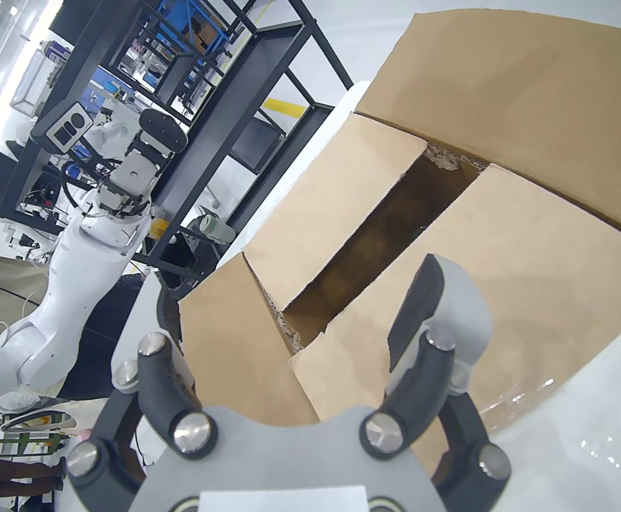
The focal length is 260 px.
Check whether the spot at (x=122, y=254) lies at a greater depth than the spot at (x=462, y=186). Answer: Yes.
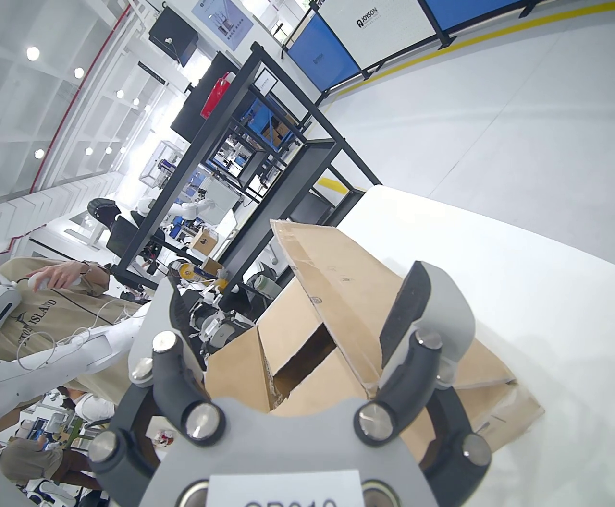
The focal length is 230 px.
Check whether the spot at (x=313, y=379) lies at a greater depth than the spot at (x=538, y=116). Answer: No.
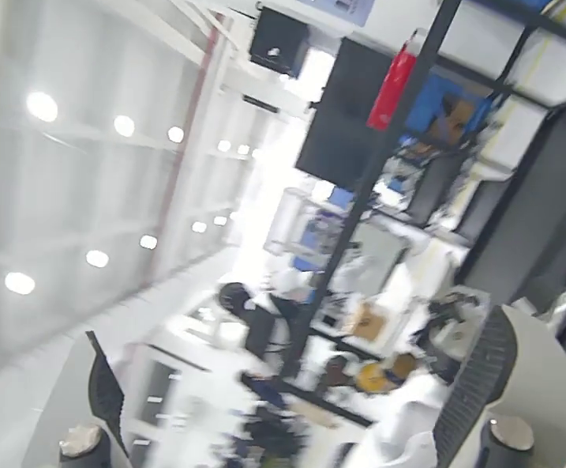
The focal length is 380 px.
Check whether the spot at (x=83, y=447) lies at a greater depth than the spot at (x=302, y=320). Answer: No.
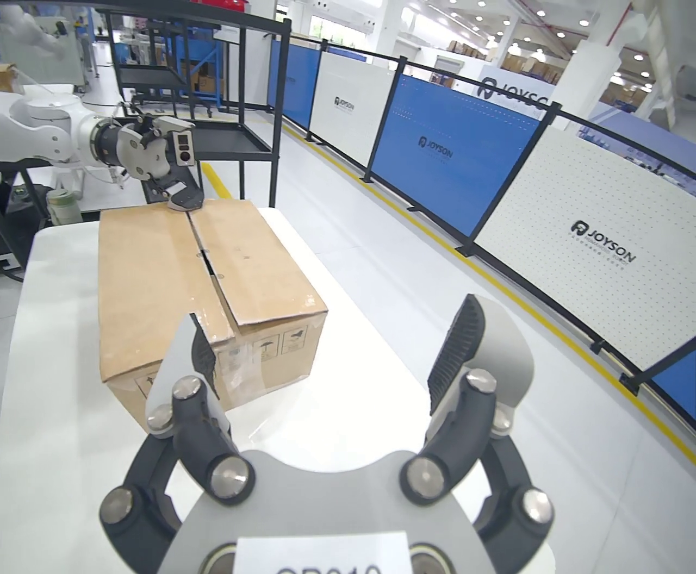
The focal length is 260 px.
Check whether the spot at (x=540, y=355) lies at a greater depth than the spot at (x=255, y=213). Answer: Yes.
